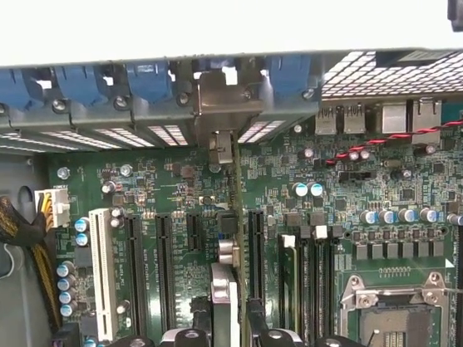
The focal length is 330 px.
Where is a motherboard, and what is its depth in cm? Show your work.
Location: (351, 245)
Edge pixels: (56, 242), (457, 254)
Size in pixels = √((457 − 56)² + (254 − 242)²) = 401 px
Real size ≈ 27.2 cm
Distance = focal length × real size ÷ size in pixels = 330 × 27.2 ÷ 401 = 22.4 cm
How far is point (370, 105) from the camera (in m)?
0.192
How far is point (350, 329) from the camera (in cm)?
22.5
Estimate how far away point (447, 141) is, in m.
0.215
